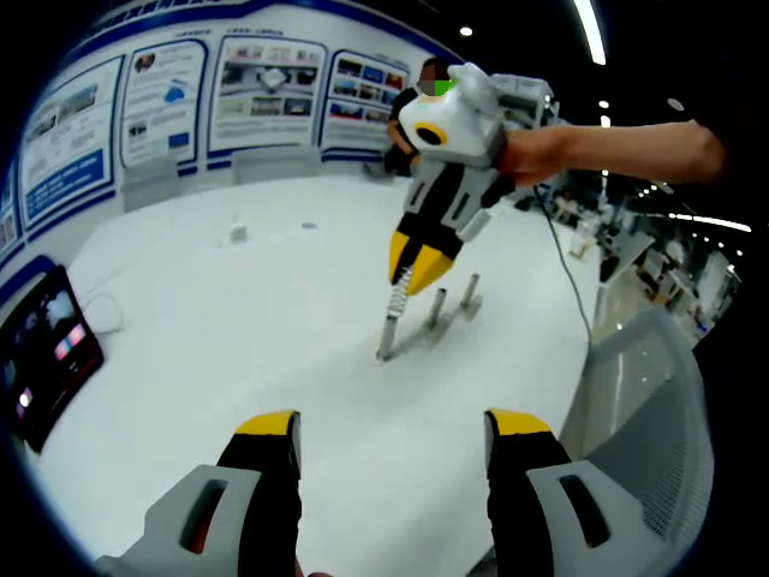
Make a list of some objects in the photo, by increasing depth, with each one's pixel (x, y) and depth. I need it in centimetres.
1. metal cylinder: [480, 220]; 18.9 cm
2. metal cylinder: [383, 352]; 26.5 cm
3. metal cylinder: [441, 295]; 30.2 cm
4. gray mesh chair: [258, 164]; 87.4 cm
5. blue white poster board: [362, 90]; 188.3 cm

